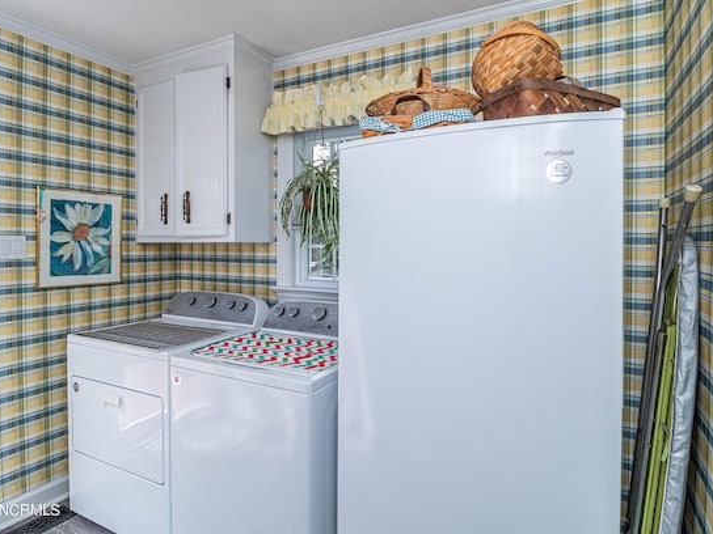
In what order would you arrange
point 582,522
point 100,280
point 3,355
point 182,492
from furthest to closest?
1. point 100,280
2. point 3,355
3. point 182,492
4. point 582,522

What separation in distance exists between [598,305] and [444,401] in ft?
1.44

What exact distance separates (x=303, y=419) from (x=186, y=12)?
1.86 meters

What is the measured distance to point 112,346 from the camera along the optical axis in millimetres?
2008

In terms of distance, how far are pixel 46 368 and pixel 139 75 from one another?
1.74 m

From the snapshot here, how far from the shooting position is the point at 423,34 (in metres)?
2.05

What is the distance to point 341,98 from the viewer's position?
7.10 feet

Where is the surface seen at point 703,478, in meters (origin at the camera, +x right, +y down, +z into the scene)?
(0.98, 0.60, 1.17)

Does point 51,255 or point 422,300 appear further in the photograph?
point 51,255

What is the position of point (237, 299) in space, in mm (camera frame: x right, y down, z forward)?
(-661, 180, 2379)

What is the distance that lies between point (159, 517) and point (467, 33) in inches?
101

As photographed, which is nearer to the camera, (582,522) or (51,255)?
(582,522)

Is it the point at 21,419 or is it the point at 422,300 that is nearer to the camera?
the point at 422,300

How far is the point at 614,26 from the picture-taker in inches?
66.5

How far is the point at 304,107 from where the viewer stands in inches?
89.0

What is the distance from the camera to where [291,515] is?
1472mm

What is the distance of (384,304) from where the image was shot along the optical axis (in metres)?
1.19

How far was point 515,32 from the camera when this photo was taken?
1189 millimetres

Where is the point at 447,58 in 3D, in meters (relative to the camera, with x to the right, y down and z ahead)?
(0.44, -1.00, 2.01)

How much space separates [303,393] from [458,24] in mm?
1781

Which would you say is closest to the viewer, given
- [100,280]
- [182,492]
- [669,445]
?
[669,445]

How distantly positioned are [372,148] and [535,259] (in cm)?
54

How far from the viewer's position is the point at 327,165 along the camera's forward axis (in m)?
2.07
